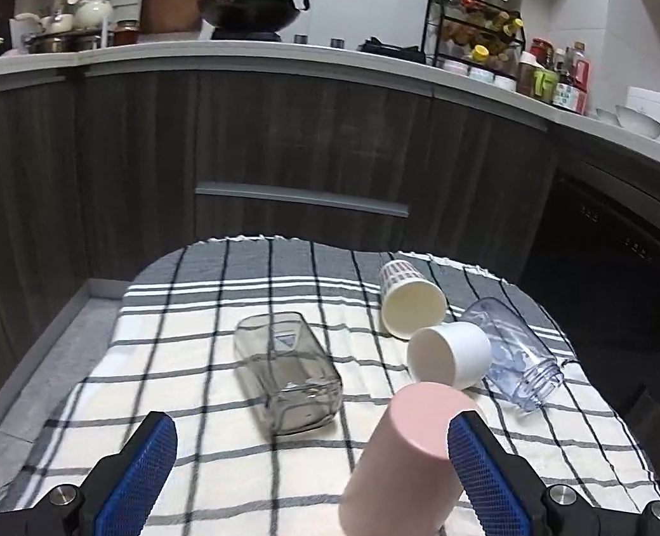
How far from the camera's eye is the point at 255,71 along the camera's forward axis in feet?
2.903

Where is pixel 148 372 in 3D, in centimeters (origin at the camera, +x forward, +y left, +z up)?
(32.3, 16.7, -9.4)

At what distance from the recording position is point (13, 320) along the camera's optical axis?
2.362 feet

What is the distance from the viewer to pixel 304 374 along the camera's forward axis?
28.5 centimetres

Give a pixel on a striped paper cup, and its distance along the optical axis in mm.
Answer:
(409, 297), 415 mm

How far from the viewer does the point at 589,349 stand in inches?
30.24

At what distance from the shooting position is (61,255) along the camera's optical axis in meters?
0.944

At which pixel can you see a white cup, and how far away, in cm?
(447,354), 32.8 cm

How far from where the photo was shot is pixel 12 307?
2.358 feet

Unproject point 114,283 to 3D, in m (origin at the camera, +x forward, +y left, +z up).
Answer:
(1.153, 0.712, -0.038)

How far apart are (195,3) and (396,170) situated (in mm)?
1058

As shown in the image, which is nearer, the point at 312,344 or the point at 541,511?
the point at 541,511

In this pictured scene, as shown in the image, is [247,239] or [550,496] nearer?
[550,496]

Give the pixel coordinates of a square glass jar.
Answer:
(289,373)

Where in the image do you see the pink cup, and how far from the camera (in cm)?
(403, 471), 17.8 cm

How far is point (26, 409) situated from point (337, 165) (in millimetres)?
1046

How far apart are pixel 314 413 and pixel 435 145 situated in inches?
34.77

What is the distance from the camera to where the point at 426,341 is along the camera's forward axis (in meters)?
0.352

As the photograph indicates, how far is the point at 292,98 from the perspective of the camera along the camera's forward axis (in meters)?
0.924

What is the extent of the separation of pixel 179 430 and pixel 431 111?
94.7 cm

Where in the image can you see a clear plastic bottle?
[517, 357]

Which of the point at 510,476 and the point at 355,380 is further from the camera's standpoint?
the point at 355,380
